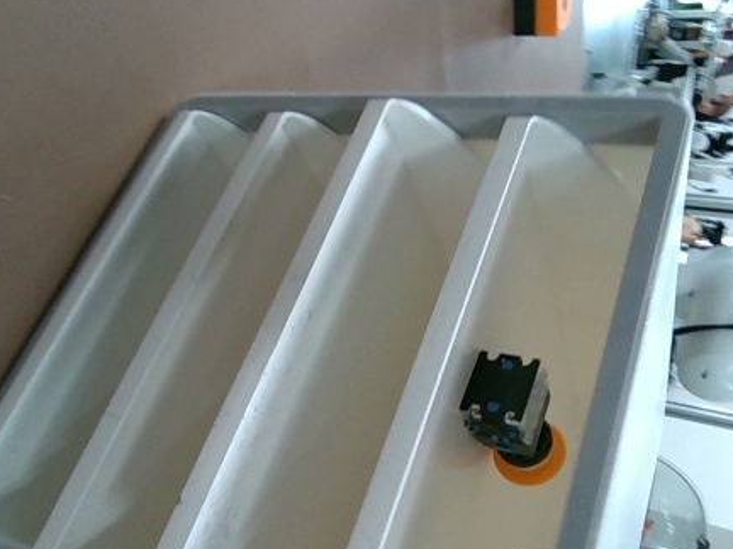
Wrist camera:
Is the surface at (263,380) more than 10 centimetres from where the picture was taken? Yes.
Distance of the surface at (218,348) from the lens, in cm? Answer in a sentence. In this image, the depth of the surface at (218,348) is roughly 31.5 centimetres.
In this photo, does the spot located at (508,414) lie less than 17 centimetres from the point the shot was taken from? No.
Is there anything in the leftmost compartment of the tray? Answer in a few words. No, it looks empty.
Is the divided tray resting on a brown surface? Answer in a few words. Yes, it is.
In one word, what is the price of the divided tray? Unknown; the photo can't show its price.
